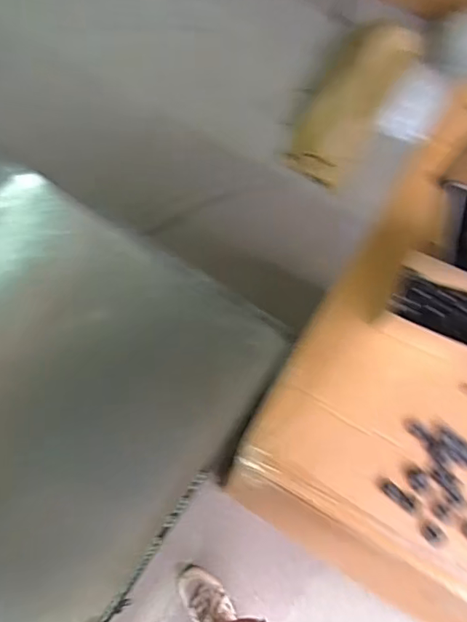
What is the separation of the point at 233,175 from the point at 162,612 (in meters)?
1.328

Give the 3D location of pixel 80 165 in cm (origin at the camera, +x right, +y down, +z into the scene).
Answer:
(-53.3, -50.8, 172.6)

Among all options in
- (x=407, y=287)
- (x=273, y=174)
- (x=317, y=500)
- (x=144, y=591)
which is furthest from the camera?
(x=273, y=174)

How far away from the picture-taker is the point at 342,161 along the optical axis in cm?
168.6

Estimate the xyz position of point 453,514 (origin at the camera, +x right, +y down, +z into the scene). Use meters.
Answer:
(0.237, 0.219, 0.533)

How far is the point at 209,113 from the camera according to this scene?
1.724 m

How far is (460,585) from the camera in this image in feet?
1.667

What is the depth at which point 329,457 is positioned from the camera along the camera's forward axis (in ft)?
1.820

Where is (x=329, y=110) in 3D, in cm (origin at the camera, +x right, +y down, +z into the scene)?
(33.3, -69.5, 171.4)

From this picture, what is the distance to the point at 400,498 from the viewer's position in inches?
21.07

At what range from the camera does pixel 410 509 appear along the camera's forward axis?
532 mm

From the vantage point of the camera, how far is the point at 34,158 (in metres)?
1.694

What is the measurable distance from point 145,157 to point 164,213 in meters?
0.204

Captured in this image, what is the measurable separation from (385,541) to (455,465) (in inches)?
4.62

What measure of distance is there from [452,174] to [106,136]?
1.333m

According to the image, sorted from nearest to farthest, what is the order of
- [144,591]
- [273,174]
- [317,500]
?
[317,500] → [144,591] → [273,174]

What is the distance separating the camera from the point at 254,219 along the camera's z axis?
175.4cm

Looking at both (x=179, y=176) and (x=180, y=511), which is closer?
(x=180, y=511)

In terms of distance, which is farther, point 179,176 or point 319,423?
point 179,176

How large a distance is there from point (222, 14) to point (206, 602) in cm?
178.9

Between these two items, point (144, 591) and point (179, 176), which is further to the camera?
point (179, 176)

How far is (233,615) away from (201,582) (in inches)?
4.07

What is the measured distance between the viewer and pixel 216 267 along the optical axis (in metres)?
1.804
